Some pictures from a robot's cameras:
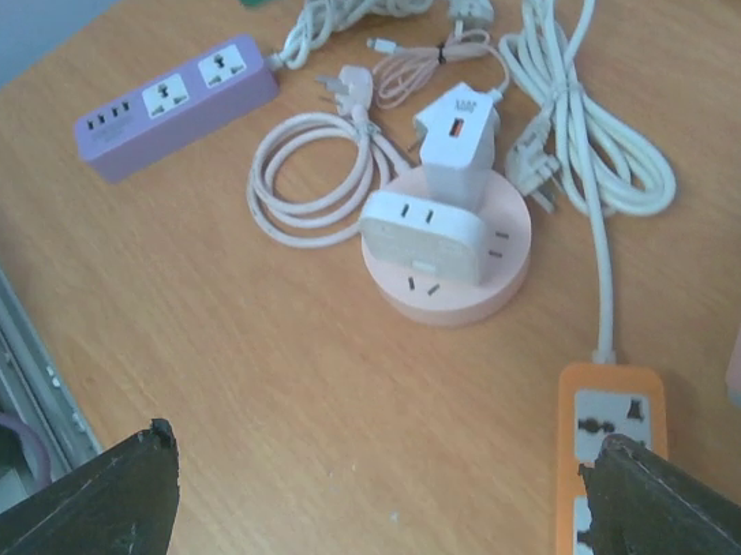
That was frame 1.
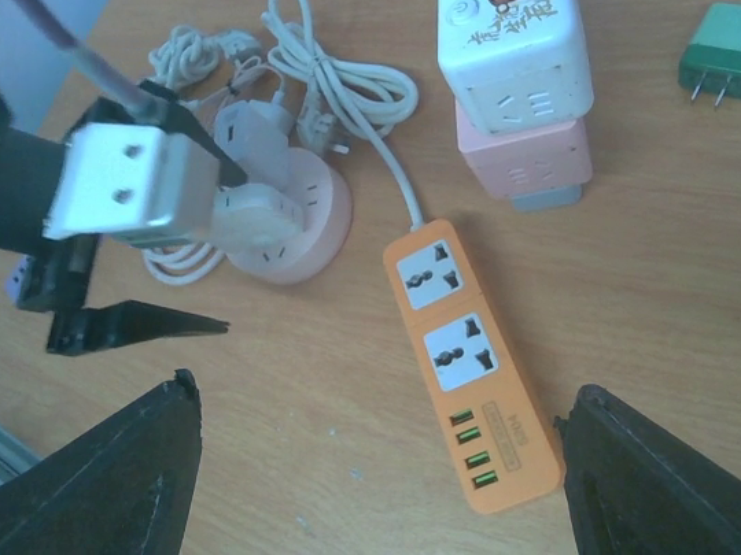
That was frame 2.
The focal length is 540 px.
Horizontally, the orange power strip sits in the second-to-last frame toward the right.
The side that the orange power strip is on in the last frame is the right.
